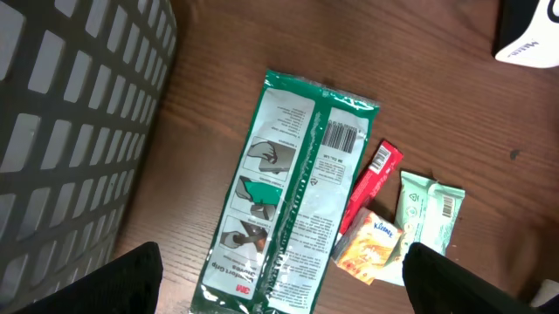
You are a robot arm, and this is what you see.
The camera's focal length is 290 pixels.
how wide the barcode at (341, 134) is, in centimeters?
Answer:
3.7
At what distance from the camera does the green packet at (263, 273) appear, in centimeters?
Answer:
31.9
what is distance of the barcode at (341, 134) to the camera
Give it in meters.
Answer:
0.328
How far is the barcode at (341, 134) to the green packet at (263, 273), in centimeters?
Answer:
18.1
